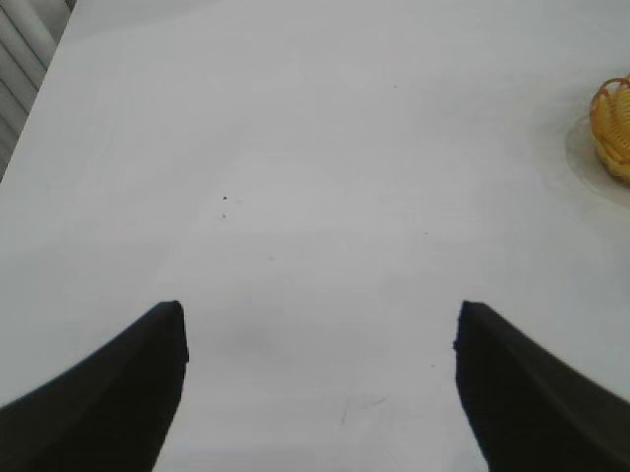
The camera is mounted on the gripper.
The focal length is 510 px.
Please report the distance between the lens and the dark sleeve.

There isn't a dark sleeve in this view.

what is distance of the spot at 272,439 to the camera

33.1 cm.

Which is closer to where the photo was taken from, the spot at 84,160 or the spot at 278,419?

The spot at 278,419.

